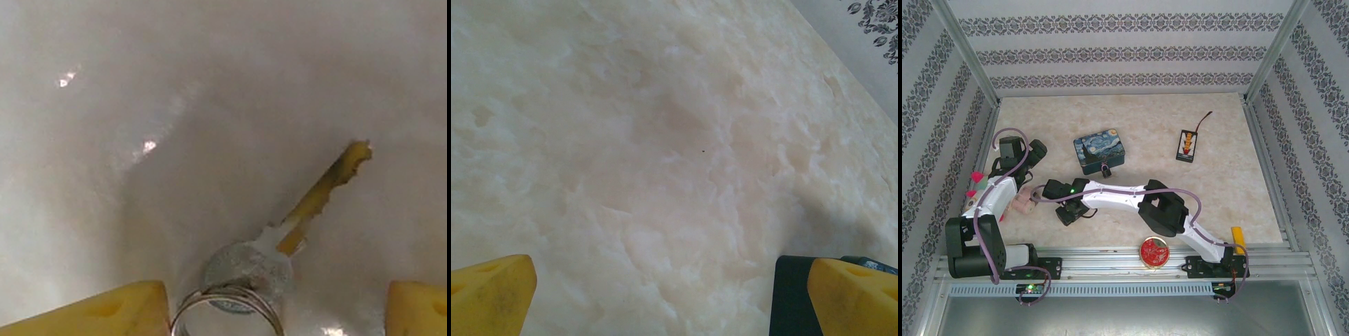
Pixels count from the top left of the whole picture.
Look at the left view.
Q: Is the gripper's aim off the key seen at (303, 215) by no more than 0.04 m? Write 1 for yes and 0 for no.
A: 1
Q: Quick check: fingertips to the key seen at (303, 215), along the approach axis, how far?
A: 6 mm
